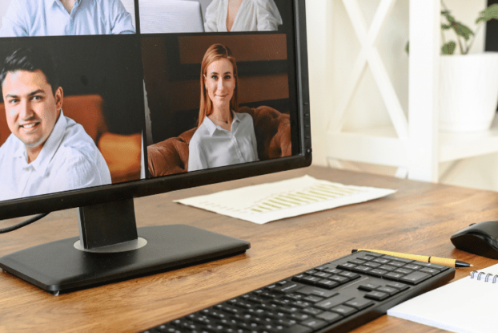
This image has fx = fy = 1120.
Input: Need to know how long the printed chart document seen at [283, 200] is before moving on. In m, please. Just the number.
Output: 0.30
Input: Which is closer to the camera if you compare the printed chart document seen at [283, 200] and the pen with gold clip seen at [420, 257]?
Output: pen with gold clip
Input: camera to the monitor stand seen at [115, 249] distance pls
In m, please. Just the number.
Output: 1.25
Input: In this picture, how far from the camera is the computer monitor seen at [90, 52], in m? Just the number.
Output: 1.18
